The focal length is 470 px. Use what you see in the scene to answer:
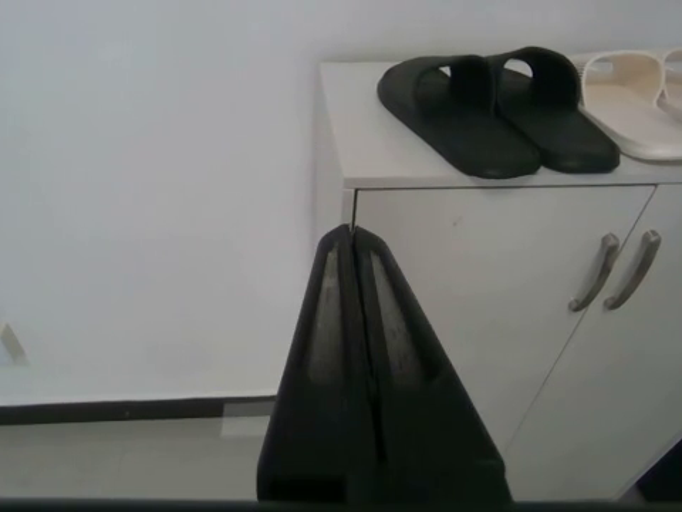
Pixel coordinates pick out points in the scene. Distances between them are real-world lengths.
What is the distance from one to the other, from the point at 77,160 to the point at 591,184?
559mm

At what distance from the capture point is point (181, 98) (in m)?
0.533

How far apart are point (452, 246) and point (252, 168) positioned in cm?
32.4

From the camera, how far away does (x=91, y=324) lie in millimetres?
736

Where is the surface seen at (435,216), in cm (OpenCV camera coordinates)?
(6.9, -2.9, 34.9)

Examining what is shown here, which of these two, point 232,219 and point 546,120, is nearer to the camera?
point 546,120

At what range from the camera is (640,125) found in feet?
1.267

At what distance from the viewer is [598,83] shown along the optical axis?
1.481 feet

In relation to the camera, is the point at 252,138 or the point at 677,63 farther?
the point at 252,138

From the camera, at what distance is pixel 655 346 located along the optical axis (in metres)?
0.507

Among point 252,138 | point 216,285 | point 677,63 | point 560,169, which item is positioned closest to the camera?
point 560,169

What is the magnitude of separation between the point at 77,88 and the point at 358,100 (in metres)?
0.329

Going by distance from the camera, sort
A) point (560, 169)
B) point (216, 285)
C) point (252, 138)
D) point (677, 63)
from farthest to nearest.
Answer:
1. point (216, 285)
2. point (252, 138)
3. point (677, 63)
4. point (560, 169)

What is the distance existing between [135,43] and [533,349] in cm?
53.1

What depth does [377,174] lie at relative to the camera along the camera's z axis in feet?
1.057

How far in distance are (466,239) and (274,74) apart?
0.311 m

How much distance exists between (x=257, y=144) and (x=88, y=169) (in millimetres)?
218

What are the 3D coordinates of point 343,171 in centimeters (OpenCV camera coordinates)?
(0.0, -5.9, 32.2)

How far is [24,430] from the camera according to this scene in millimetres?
864

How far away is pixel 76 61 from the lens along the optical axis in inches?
19.35

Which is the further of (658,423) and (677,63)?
(658,423)

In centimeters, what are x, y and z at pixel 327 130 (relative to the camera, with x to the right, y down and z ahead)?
(-1.3, -11.1, 41.2)

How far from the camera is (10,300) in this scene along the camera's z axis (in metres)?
0.682
